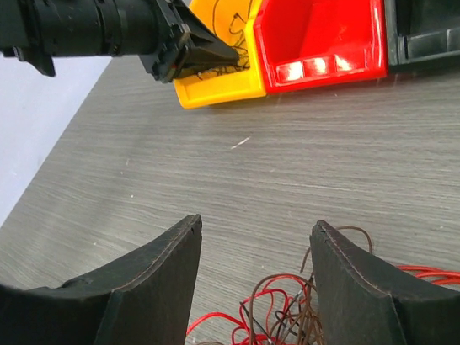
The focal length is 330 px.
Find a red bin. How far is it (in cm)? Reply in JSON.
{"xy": [320, 35], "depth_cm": 38.4}
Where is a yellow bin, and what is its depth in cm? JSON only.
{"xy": [227, 8], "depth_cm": 43.9}
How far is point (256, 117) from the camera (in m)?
0.373
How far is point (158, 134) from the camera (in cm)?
45.1
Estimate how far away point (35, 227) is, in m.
0.488
